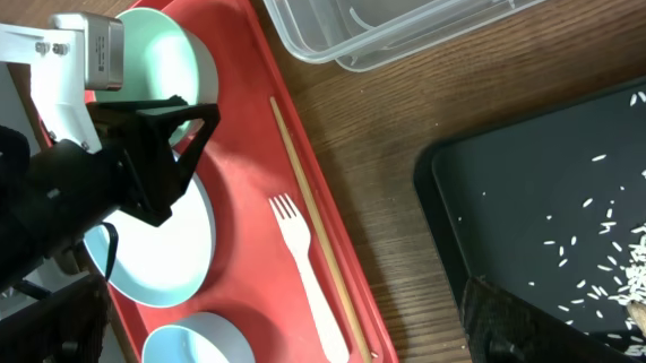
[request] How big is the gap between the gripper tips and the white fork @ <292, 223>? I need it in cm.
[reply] Close to 22.1 cm.
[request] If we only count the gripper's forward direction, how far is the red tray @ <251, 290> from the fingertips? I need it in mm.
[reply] Something like 195 mm.
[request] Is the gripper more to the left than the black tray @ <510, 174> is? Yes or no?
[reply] Yes.
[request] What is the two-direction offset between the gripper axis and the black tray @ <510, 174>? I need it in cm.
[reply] Move 15.0 cm right and 4.0 cm down.
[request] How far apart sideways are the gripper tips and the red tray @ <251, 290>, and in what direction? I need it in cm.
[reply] My estimate is 3.3 cm left.
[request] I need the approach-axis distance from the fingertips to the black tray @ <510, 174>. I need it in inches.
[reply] About 5.8 in, forward only.
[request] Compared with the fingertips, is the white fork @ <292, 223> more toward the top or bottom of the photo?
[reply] The white fork @ <292, 223> is nearer the top of the photo than the fingertips.
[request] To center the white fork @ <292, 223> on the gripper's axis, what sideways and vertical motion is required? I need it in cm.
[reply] Go 0.5 cm right and 11.1 cm down.
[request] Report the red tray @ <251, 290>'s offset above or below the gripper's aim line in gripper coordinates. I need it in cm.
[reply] It's 18.9 cm down.
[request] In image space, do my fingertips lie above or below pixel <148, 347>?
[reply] In the frame, the fingertips are above pixel <148, 347>.
